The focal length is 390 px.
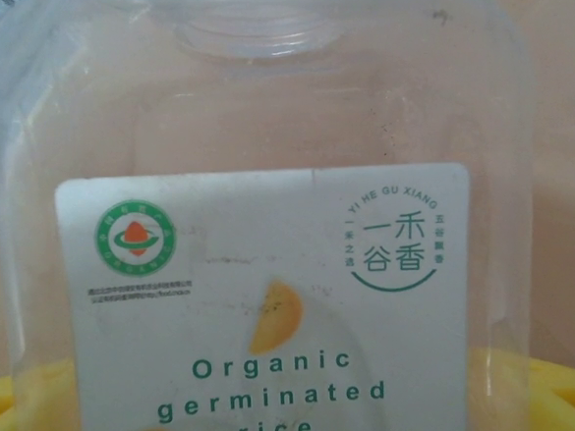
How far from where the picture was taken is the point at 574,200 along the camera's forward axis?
0.215 m

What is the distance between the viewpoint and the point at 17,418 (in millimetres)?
62

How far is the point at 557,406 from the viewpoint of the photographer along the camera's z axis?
6.2cm

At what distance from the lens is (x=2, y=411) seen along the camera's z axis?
70 millimetres

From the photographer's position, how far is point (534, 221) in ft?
0.827

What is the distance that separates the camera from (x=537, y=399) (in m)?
0.066

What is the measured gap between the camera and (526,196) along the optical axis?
233mm
